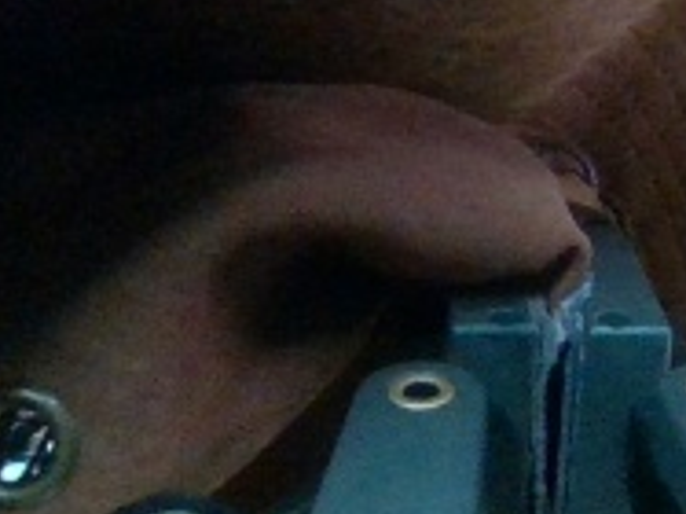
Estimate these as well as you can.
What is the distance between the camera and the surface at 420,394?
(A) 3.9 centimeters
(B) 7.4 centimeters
B
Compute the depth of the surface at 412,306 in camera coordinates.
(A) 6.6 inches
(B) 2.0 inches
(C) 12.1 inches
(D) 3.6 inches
D
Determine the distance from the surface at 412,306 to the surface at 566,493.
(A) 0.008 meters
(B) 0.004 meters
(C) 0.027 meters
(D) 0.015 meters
C
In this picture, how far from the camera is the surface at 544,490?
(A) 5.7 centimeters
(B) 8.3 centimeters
B
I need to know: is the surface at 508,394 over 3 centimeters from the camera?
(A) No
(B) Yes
B
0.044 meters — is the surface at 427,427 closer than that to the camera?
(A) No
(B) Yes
A
